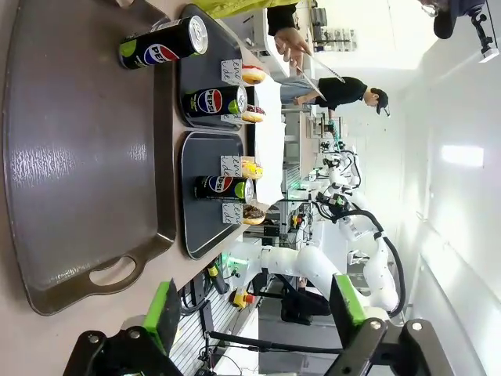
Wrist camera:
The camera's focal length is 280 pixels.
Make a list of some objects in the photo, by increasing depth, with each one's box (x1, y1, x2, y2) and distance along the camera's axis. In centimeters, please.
- black soda can: [119, 16, 208, 69], 28.8 cm
- large brown tray: [3, 0, 176, 315], 29.7 cm
- black soda can: [182, 85, 247, 118], 46.0 cm
- small black tray: [177, 5, 242, 131], 53.2 cm
- black soda can: [194, 176, 254, 204], 55.4 cm
- small black tray: [180, 132, 243, 259], 58.6 cm
- white paper card: [221, 59, 243, 85], 63.1 cm
- white paper card: [220, 156, 242, 177], 67.6 cm
- donut: [242, 160, 263, 179], 67.7 cm
- white paper card: [222, 203, 243, 225], 70.6 cm

